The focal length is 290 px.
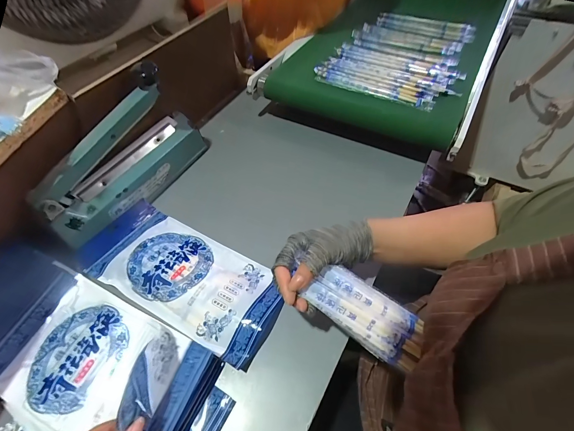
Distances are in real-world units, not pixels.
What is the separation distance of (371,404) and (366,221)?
0.270 meters

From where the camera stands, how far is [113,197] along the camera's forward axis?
0.467 meters

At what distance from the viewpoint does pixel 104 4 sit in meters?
0.496

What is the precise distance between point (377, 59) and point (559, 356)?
2.148 feet

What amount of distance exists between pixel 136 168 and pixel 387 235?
1.366ft

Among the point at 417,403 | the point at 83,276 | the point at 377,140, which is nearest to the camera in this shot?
the point at 417,403

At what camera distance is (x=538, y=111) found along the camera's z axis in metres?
0.856

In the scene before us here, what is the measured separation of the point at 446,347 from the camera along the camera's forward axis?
0.228m

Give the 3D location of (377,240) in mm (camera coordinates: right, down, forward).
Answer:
(113, 31, 362)

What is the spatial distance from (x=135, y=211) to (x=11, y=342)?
238 mm

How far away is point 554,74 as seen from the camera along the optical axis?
2.504 feet

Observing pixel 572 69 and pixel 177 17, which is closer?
pixel 177 17

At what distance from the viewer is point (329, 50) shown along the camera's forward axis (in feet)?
2.243

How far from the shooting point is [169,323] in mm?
389

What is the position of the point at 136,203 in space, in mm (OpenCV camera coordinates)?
(-267, -22, 510)

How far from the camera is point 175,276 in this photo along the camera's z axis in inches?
16.42

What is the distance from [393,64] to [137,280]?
2.118 ft

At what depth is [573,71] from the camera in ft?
2.395

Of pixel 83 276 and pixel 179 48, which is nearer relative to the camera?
pixel 83 276

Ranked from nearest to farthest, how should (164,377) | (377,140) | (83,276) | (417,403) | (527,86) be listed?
(417,403) < (164,377) < (83,276) < (377,140) < (527,86)

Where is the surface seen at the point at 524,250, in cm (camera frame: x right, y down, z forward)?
(19.2, 2.8, 23.2)

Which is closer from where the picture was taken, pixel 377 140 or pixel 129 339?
pixel 129 339

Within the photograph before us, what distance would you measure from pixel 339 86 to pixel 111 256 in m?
0.514
